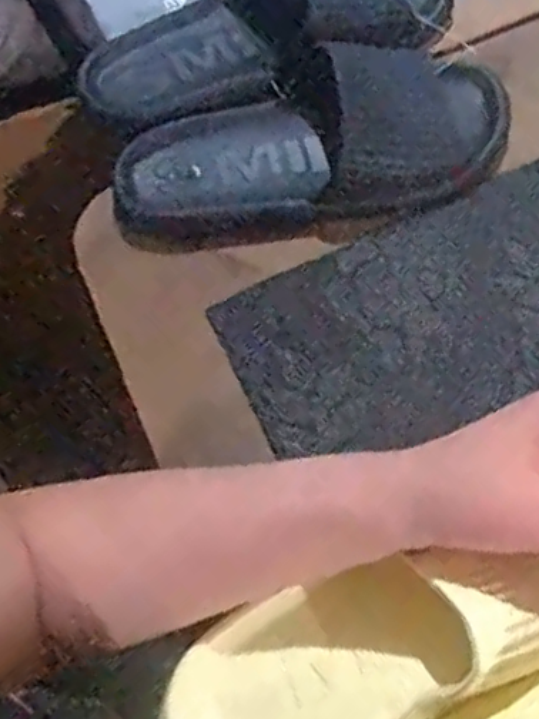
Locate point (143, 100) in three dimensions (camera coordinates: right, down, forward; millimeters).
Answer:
(-93, -195, 632)

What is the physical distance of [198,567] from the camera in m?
0.41

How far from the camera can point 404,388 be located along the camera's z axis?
0.53 meters

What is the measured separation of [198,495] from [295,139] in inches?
11.08

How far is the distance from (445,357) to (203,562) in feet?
0.68

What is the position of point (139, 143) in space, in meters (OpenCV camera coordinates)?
(-0.088, -0.150, 0.584)

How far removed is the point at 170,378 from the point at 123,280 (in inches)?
3.04

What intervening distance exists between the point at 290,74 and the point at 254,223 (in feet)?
0.38

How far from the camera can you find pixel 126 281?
1.880ft

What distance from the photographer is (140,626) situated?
43.2cm

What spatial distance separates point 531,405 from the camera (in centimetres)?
35.5

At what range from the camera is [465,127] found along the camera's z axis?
1.872 feet

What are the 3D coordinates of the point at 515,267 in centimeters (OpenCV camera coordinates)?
(16.4, -6.2, 54.3)

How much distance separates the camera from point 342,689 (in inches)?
16.00

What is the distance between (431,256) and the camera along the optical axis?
548 mm

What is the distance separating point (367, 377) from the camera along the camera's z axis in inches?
20.98

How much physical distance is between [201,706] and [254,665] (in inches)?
1.13

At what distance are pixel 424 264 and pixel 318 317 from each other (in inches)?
3.08
